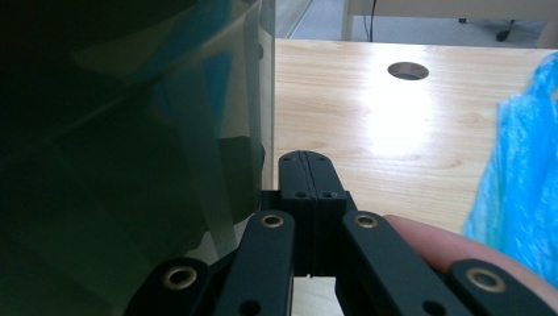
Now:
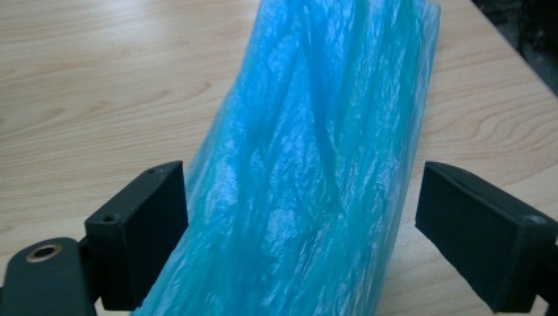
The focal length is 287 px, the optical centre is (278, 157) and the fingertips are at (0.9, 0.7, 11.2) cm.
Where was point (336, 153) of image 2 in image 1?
out of view
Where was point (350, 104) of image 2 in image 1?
out of view
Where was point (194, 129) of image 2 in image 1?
[455, 197]
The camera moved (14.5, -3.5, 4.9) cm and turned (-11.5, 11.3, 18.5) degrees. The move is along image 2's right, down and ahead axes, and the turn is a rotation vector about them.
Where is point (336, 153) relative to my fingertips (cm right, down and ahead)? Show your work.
Same point in image 1: out of view, so can't triangulate
Depth by eye: about 16.2 cm
Right of the camera = (x - centre x) * depth / focal length = (336 - 278) * 16.2 / 287 = 3.3 cm
Down from the camera = (y - centre y) * depth / focal length = (153 - 157) * 16.2 / 287 = -0.2 cm
Offset = (right, down, depth) - fingertips = (3.3, -0.2, 16.2) - (0.9, 0.7, 11.2) = (2.4, -0.9, 5.0) cm
Is that point where the fingertips would close? no
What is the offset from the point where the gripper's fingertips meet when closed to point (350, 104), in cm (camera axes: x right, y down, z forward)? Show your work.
Same point in image 1: out of view, so can't triangulate
Depth by eye: about 17.5 cm
Right of the camera = (x - centre x) * depth / focal length = (350 - 278) * 17.5 / 287 = 4.4 cm
Down from the camera = (y - centre y) * depth / focal length = (104 - 157) * 17.5 / 287 = -3.2 cm
Offset = (right, down, depth) - fingertips = (4.4, -3.2, 17.5) - (0.9, 0.7, 11.2) = (3.5, -3.9, 6.3) cm
Is that point where the fingertips would close? no
